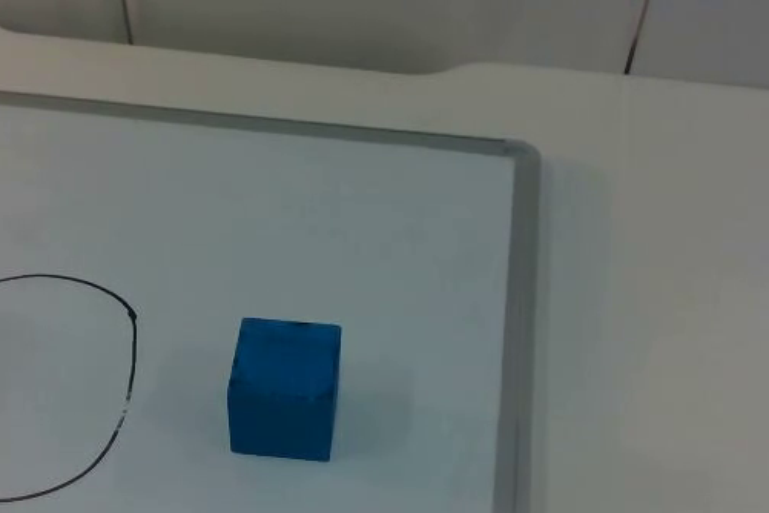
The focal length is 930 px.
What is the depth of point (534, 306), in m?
0.54
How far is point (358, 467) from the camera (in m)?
0.47
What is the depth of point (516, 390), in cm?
50.0
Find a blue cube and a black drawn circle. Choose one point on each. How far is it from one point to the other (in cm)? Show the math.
Blue cube: pixel (283, 387), depth: about 43.4 cm
Black drawn circle: pixel (132, 318), depth: about 53.7 cm
Gap across the image: about 9.7 cm
Depth gap = 53.7 - 43.4 = 10.3 cm
Total distance = sqrt(gap across the image^2 + depth gap^2) = sqrt(9.7^2 + 10.3^2) = 14.1 cm
